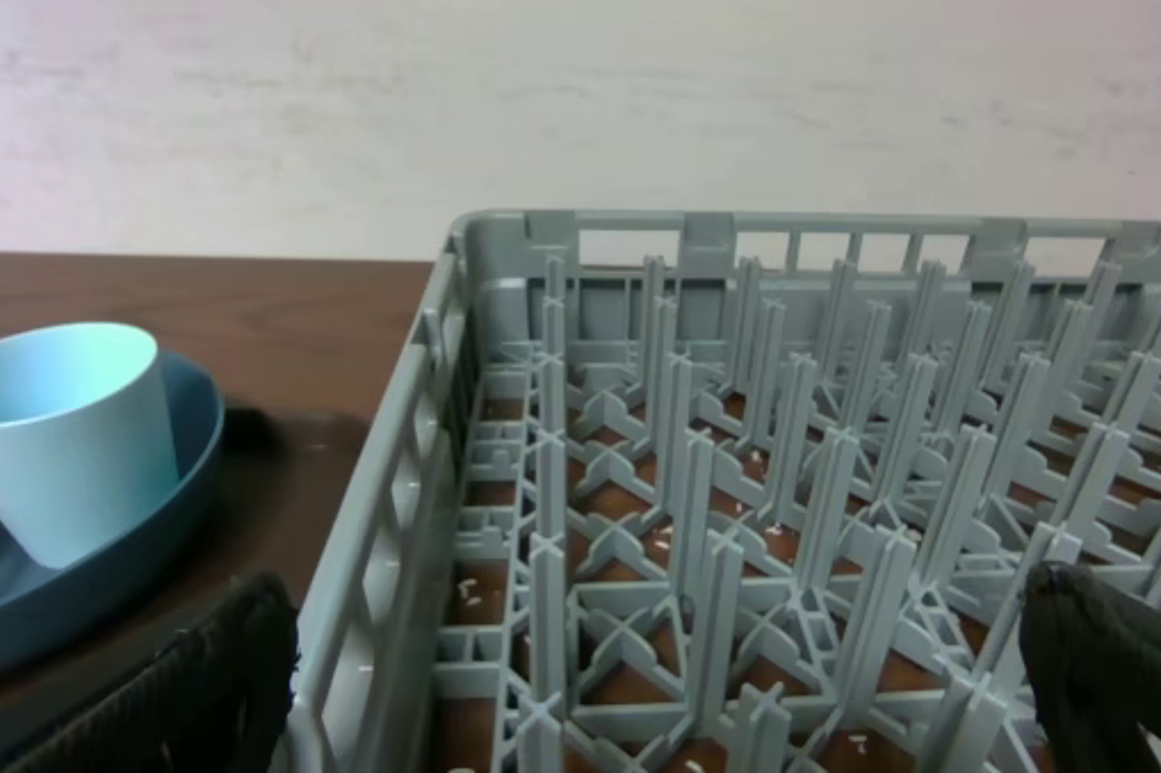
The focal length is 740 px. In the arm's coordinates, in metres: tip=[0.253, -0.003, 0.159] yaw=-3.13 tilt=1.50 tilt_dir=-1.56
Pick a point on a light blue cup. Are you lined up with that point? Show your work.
Light blue cup: pixel (87, 450)
Going straight down, the gripper lands: below the picture
Gap right in the picture ≈ -0.204 m
Gap up in the picture ≈ 0.153 m
Picture right, in the arm's axes = (cos(yaw), sin(yaw)) = (cos(-3.13), sin(-3.13)) = (-1.000, -0.012)
Picture up, in the arm's axes = (-sin(yaw), cos(yaw)) = (0.012, -1.000)
Move = gap right · picture right + gap up · picture up = -0.204 · (-1.000, -0.012) + 0.153 · (0.012, -1.000) = (0.206, -0.151) m
New position = tip + move = (0.253, -0.003) + (0.206, -0.151) = (0.459, -0.154) m
Length of the move = √(0.206² + (-0.151)²) = 0.255 m
Lined up (within 0.02 m)? 0.255 ≥ 0.02, so no
